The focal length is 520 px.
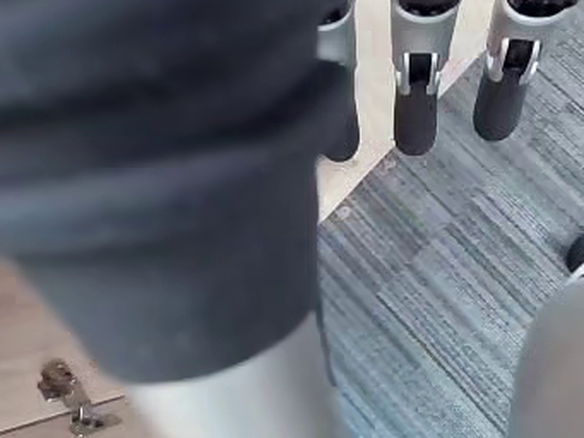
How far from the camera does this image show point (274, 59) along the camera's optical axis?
53 millimetres

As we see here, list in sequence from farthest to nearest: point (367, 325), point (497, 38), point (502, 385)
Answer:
1. point (367, 325)
2. point (502, 385)
3. point (497, 38)

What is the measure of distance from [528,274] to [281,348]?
1.857ft

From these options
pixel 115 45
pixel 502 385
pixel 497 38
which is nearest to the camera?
pixel 115 45

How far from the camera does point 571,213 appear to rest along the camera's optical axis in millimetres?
548

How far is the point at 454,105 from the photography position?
24.31 inches

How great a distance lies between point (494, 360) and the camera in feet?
1.857

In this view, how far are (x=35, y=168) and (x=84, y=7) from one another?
0.051 feet

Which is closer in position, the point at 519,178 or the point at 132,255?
the point at 132,255

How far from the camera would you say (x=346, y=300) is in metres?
0.650

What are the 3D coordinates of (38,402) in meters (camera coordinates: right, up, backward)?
(-0.263, -0.194, -0.563)

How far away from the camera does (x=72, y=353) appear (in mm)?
648

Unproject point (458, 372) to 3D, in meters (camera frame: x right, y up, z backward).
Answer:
(0.195, -0.181, -0.582)

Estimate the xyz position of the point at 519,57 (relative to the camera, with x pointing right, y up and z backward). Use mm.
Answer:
(75, 54, -171)

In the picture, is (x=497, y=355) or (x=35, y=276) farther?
(x=497, y=355)

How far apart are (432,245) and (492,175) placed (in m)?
0.107

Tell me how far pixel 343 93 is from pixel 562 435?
0.351 feet

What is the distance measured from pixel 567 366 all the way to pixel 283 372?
0.104m

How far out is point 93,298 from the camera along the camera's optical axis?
0.192ft

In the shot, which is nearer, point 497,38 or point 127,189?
point 127,189

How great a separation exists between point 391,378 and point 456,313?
115 mm

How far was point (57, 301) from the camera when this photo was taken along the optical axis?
2.39 inches

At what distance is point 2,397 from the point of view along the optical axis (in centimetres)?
54.0
